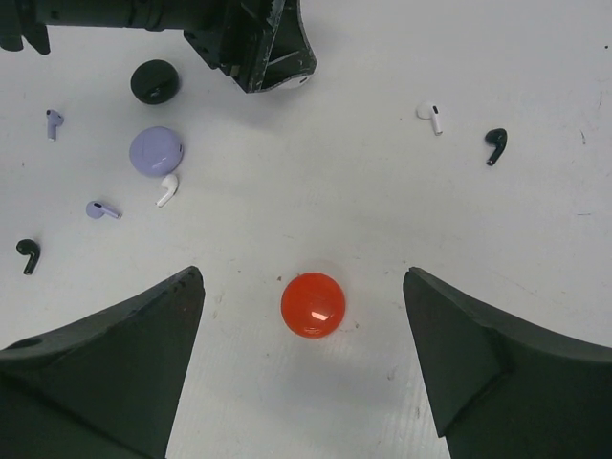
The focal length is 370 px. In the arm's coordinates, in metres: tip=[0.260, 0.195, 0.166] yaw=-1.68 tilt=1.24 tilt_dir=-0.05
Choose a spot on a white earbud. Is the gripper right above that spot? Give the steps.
White earbud: at (427, 110)
Spot straight below the gripper: (333, 317)
Error right in the image: about 0.088 m
Error up in the image: about 0.182 m
Image right, in the arm's axes = (cos(yaw), sin(yaw)) = (cos(-1.68), sin(-1.68)) = (-0.109, -0.994)
Image up, in the arm's axes = (-sin(yaw), cos(yaw)) = (0.994, -0.109)
Move = error right * image right + error up * image up = 0.088 * (-0.109, -0.994) + 0.182 * (0.994, -0.109) = (0.171, -0.107) m
Goal = tip + move = (0.260, 0.195) + (0.171, -0.107) = (0.431, 0.088) m
Length of the move = sqrt(0.171^2 + (-0.107)^2) = 0.202 m
Lined up (within 0.02 m)? 0.202 >= 0.02, so no
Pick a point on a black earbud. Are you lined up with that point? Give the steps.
Black earbud: at (29, 248)
Spot straight below the gripper: (333, 317)
Error right in the image: about -0.280 m
Error up in the image: about 0.067 m
Image right, in the arm's axes = (cos(yaw), sin(yaw)) = (cos(-1.68), sin(-1.68)) = (-0.109, -0.994)
Image up, in the arm's axes = (-sin(yaw), cos(yaw)) = (0.994, -0.109)
Move = error right * image right + error up * image up = -0.280 * (-0.109, -0.994) + 0.067 * (0.994, -0.109) = (0.097, 0.271) m
Goal = tip + move = (0.260, 0.195) + (0.097, 0.271) = (0.357, 0.466) m
Length of the move = sqrt(0.097^2 + 0.271^2) = 0.288 m
Lined up (within 0.02 m)? 0.288 >= 0.02, so no
